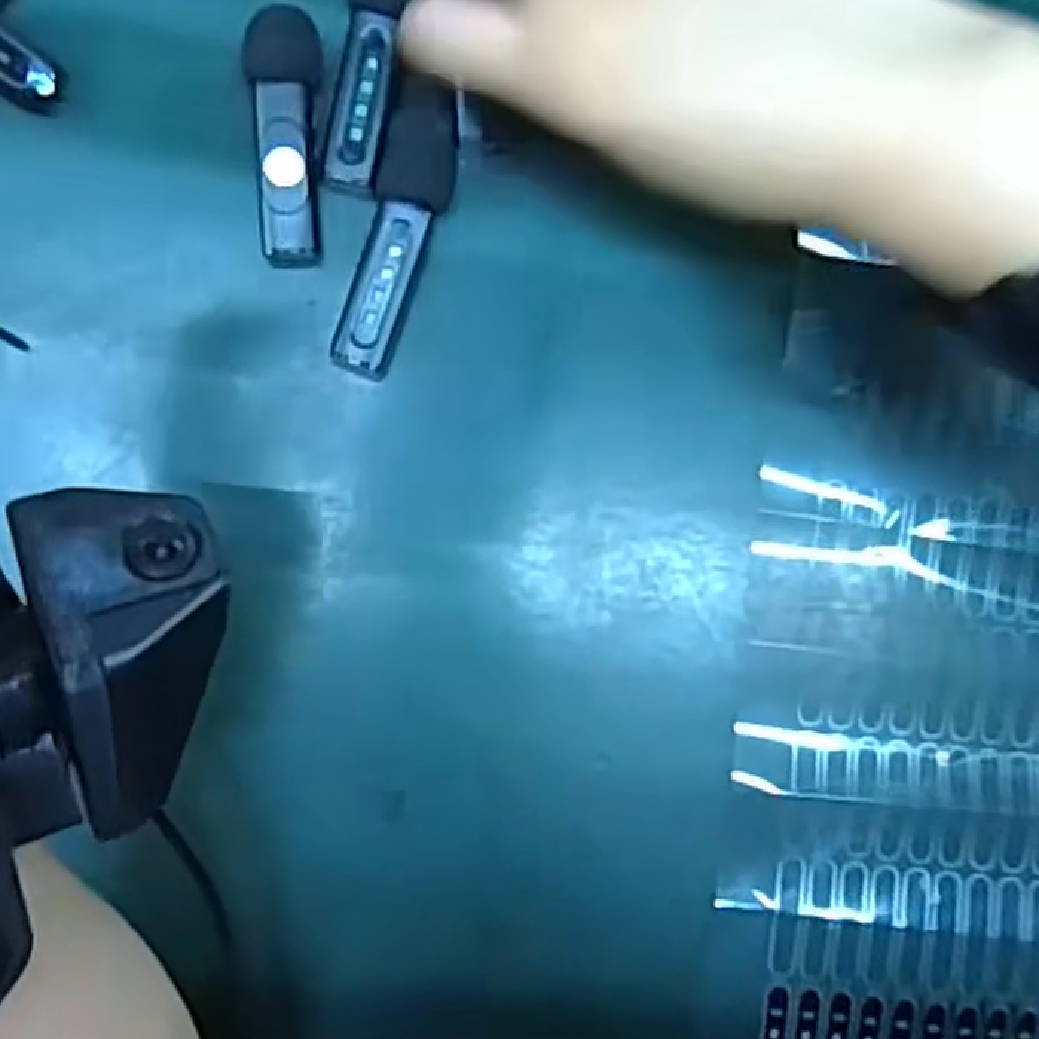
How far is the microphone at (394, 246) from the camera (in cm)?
30.7
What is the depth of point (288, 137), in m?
0.295
